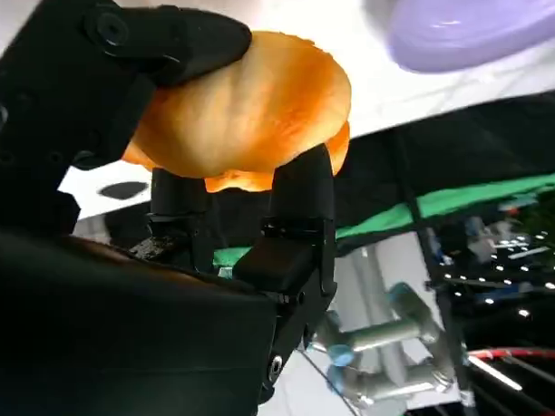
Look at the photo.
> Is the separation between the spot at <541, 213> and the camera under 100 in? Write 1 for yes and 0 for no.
0
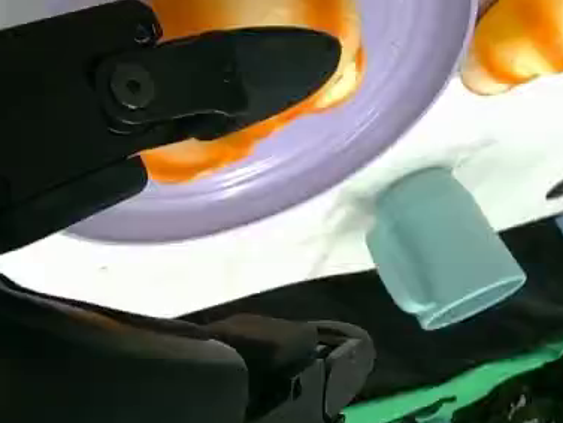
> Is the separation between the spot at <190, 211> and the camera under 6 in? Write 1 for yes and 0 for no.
0
